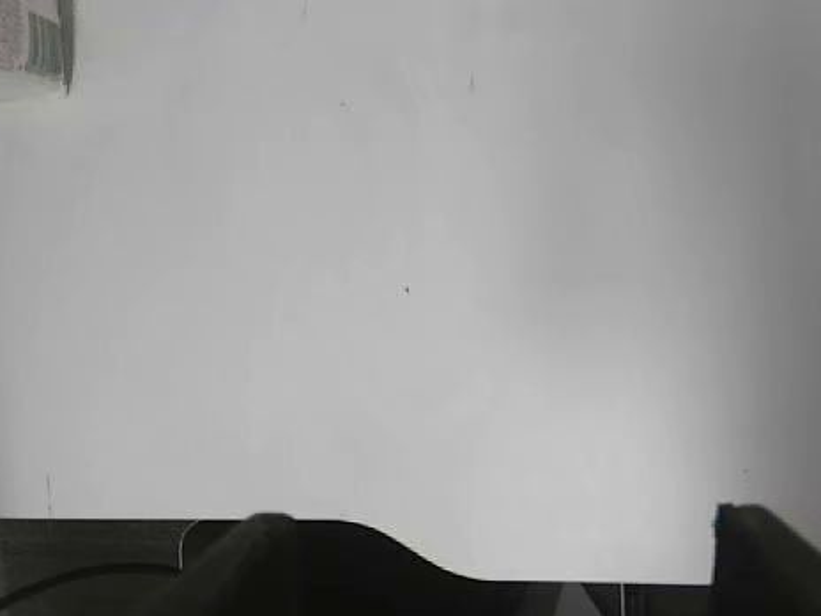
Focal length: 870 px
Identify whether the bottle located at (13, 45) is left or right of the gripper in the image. left
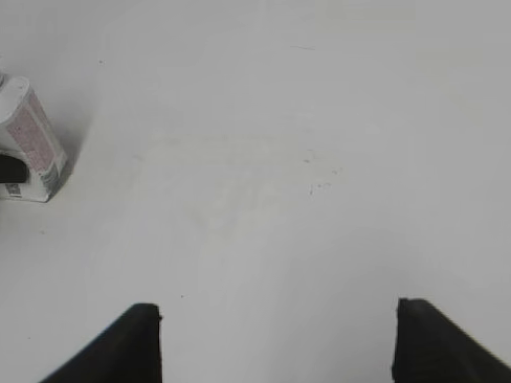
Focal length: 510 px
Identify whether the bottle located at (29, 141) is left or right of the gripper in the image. left
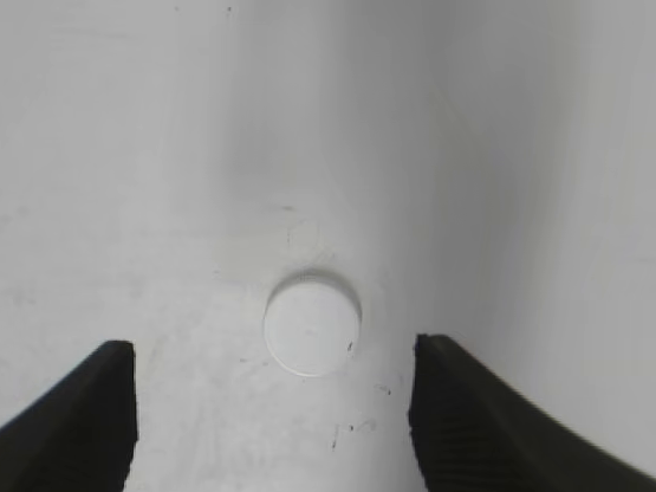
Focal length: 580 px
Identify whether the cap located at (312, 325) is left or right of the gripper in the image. right
